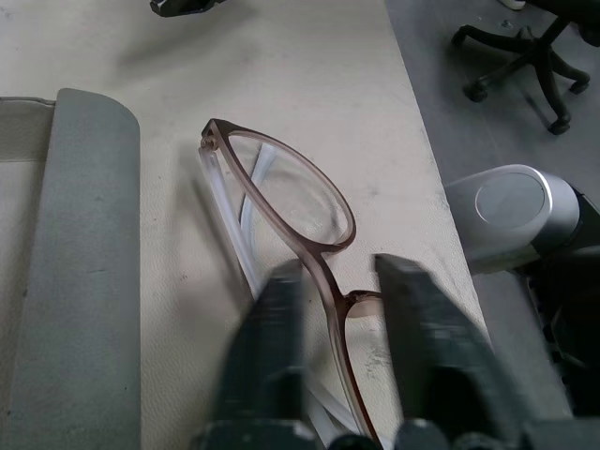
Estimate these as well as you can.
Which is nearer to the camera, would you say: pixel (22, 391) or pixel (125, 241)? pixel (22, 391)
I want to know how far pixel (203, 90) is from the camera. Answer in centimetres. 15.5 cm
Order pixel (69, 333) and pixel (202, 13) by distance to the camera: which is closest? pixel (69, 333)
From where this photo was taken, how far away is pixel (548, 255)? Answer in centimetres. 28.9 cm
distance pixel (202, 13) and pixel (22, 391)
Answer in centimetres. 17.2 cm
